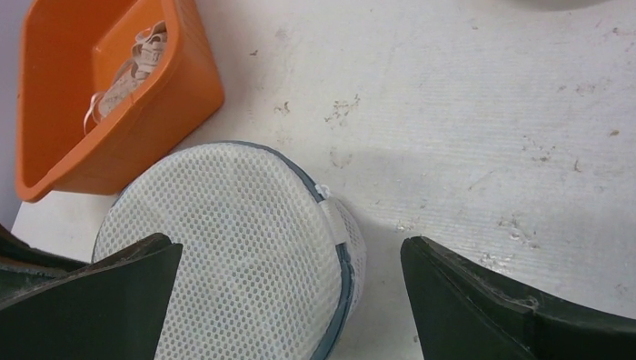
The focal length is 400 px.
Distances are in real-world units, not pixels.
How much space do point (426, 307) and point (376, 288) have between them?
185mm

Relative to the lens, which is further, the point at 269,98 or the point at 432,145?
the point at 269,98

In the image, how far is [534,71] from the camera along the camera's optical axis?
11.65 inches

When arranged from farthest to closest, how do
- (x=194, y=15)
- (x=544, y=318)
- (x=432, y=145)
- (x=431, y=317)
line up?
(x=194, y=15)
(x=432, y=145)
(x=431, y=317)
(x=544, y=318)

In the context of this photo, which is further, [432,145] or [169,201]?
[432,145]

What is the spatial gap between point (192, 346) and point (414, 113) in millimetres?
243

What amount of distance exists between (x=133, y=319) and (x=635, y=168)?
0.286 meters

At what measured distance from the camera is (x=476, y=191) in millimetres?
289

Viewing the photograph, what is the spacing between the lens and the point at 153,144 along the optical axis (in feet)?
1.442

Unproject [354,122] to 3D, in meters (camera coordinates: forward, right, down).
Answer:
(0.360, 0.032, -0.052)

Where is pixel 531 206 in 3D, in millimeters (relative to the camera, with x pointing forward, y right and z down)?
(269, 142, 18)

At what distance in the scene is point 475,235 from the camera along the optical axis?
281 millimetres

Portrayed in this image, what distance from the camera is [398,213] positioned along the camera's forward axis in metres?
0.314

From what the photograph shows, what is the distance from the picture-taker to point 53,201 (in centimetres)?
59.6

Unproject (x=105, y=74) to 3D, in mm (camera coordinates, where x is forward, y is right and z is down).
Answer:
(619, -342, -170)

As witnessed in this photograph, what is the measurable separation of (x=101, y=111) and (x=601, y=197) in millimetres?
517

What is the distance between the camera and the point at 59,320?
0.238 ft

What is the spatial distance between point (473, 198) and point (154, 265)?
0.769 feet

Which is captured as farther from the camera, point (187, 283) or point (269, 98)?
point (269, 98)

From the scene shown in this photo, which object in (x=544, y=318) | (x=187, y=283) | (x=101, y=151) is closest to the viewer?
(x=544, y=318)

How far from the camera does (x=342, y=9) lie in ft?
1.339

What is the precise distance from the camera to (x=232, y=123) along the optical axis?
44.0cm

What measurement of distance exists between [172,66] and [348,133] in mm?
169
